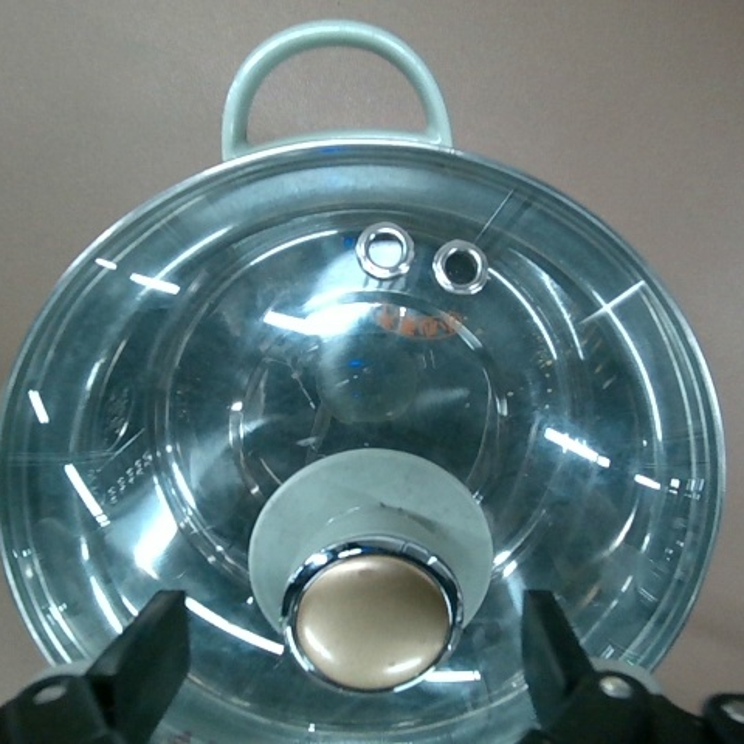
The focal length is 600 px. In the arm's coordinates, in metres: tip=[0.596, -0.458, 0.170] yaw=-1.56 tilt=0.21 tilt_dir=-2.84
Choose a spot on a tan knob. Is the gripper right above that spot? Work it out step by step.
Tan knob: at (371, 620)
Spot straight below the gripper: (356, 605)
Error right in the image ≈ 0.004 m
Error up in the image ≈ 0.010 m (measured in the arm's xy plane; from this camera angle, the point appears below the landing spot)
Image right, in the arm's axes = (cos(yaw), sin(yaw)) = (cos(-1.56), sin(-1.56)) = (0.011, -1.000)
Image up, in the arm's axes = (-sin(yaw), cos(yaw)) = (1.000, 0.011)
Move = error right · image right + error up · image up = 0.004 · (0.011, -1.000) + 0.010 · (1.000, 0.011) = (0.010, -0.004) m
New position = tip + move = (0.596, -0.458) + (0.010, -0.004) = (0.606, -0.462) m
Length of the move = √(0.010² + (-0.004)²) = 0.011 m
Lined up (within 0.02 m)? 0.011 < 0.02, so yes
